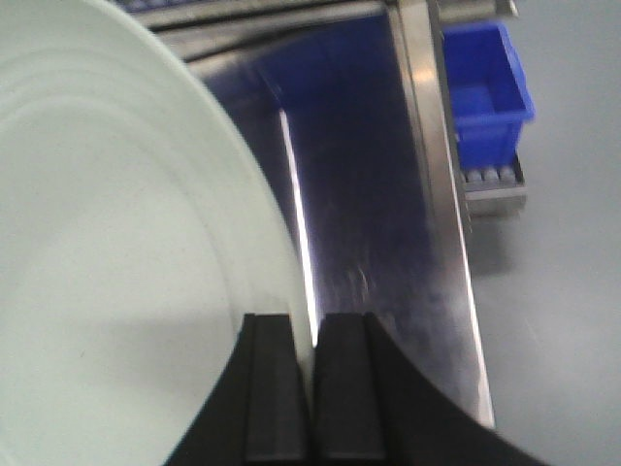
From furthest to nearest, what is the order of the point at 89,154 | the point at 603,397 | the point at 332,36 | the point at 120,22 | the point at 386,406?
1. the point at 603,397
2. the point at 332,36
3. the point at 89,154
4. the point at 120,22
5. the point at 386,406

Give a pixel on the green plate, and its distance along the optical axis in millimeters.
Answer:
[117, 244], 149 millimeters

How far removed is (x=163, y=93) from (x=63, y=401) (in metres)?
0.11

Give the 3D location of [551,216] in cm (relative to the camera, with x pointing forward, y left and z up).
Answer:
(115.6, -57.9, 0.1)

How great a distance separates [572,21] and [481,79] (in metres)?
0.41

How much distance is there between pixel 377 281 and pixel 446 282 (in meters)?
0.05

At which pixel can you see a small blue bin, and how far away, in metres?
(485, 87), 1.209 metres

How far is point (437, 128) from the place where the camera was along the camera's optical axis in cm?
41.9

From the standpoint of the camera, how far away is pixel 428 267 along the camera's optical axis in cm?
34.3

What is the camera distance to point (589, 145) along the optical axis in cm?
122.0

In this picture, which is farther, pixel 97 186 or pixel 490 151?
pixel 490 151

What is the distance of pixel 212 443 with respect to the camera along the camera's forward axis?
7.0cm

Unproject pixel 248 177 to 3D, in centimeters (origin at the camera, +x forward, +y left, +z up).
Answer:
(11.6, 1.5, 1.0)

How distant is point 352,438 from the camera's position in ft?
0.25

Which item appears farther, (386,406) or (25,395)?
(25,395)

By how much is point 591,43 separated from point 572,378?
2.975 ft

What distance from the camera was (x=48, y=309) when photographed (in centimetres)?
15.9

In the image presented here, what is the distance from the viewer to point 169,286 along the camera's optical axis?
14.4 cm

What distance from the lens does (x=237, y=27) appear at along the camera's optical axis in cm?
66.6
